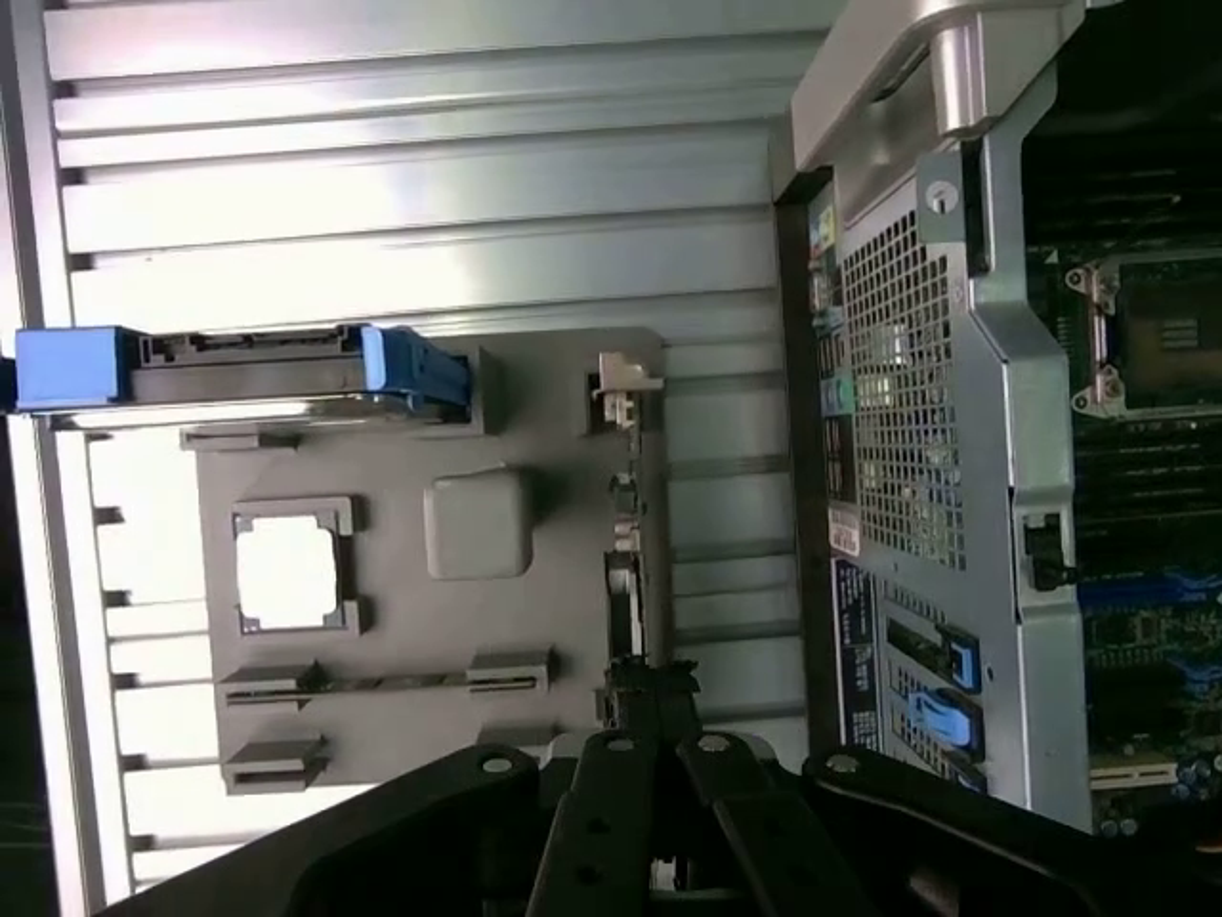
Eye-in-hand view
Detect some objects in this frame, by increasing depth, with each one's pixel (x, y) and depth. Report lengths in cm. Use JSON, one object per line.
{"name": "metal computer case", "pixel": [930, 402], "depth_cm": 23.1}
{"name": "green circuit board", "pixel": [1156, 688], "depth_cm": 34.4}

